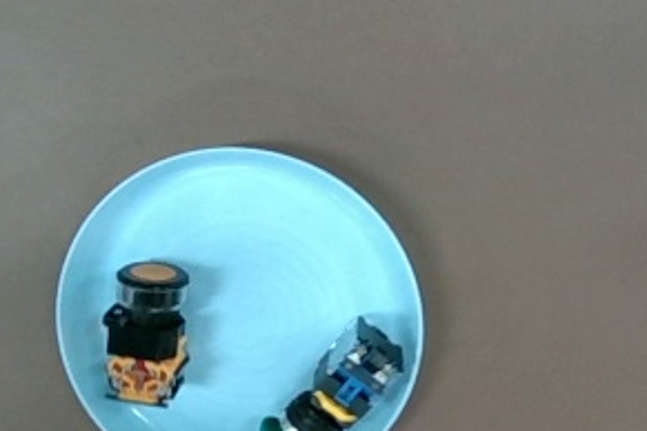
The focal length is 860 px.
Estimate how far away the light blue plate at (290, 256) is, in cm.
43.6
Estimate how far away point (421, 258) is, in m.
0.45
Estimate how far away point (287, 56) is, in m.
0.42
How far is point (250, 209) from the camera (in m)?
0.44
